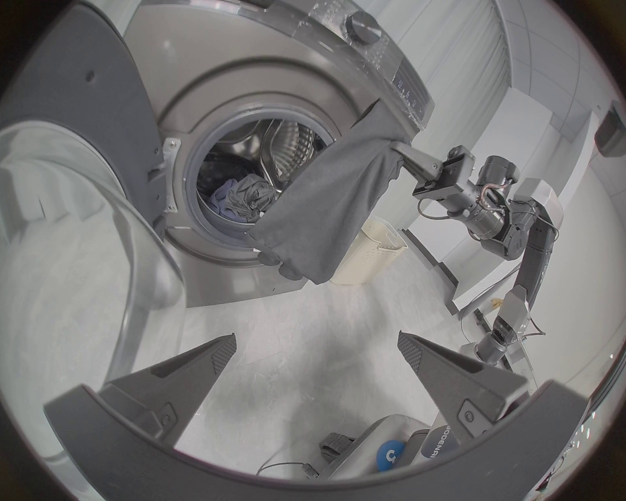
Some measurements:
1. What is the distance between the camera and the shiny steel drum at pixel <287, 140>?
21.3 in
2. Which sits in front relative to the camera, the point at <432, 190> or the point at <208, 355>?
the point at <208, 355>
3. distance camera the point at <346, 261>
32.1 in
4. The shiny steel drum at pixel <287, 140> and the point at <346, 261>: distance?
22.9 in
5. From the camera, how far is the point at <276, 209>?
8.5 in
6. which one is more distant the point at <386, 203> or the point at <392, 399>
the point at <386, 203>
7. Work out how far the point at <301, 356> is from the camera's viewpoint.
22.6 in
